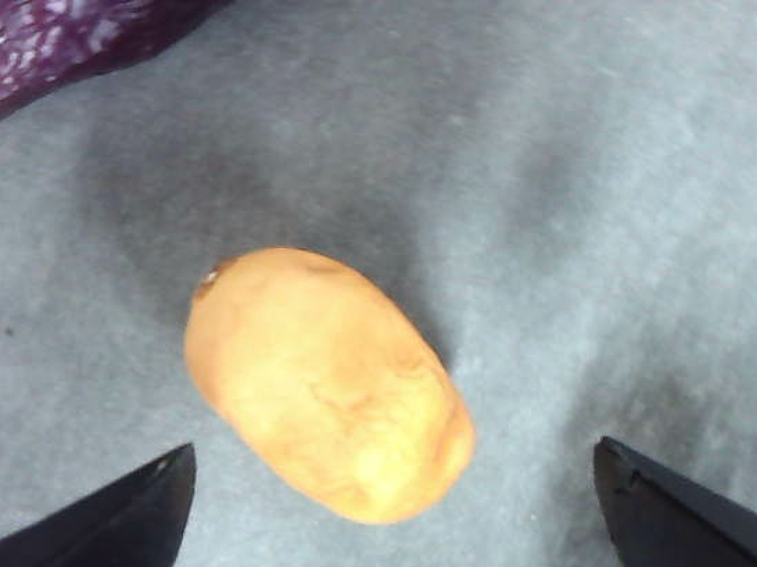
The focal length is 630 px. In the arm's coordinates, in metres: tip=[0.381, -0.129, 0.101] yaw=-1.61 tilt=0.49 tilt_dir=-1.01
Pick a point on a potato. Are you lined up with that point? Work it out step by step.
Potato: pixel (326, 384)
Going straight down, the gripper lands at: (348, 429)
Error right in the image ≈ -0.005 m
Error up in the image ≈ 0.012 m
Image right, in the arm's axes = (cos(yaw), sin(yaw)) = (cos(-1.61), sin(-1.61)) = (-0.039, -0.999)
Image up, in the arm's axes = (-sin(yaw), cos(yaw)) = (0.999, -0.039)
Move = error right × image right + error up × image up = -0.005 × (-0.039, -0.999) + 0.012 × (0.999, -0.039) = (0.012, 0.005) m
Goal = tip + move = (0.381, -0.129) + (0.012, 0.005) = (0.393, -0.124) m
Distance to move = √(0.012² + 0.005²) = 0.013 m
Lined up (within 0.02 m)? 0.013 < 0.02, so yes
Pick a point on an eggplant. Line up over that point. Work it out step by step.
Eggplant: pixel (53, 49)
Going straight down, the gripper lands at: (348, 429)
Error right in the image ≈ -0.064 m
Error up in the image ≈ 0.094 m
Image right, in the arm's axes = (cos(yaw), sin(yaw)) = (cos(-1.61), sin(-1.61)) = (-0.039, -0.999)
Image up, in the arm's axes = (-sin(yaw), cos(yaw)) = (0.999, -0.039)
Move = error right × image right + error up × image up = -0.064 × (-0.039, -0.999) + 0.094 × (0.999, -0.039) = (0.096, 0.060) m
Goal = tip + move = (0.381, -0.129) + (0.096, 0.060) = (0.477, -0.069) m
Distance to move = √(0.096² + 0.060²) = 0.113 m
Lined up to begin with (within 0.02 m)? 0.113 ≥ 0.02, so no
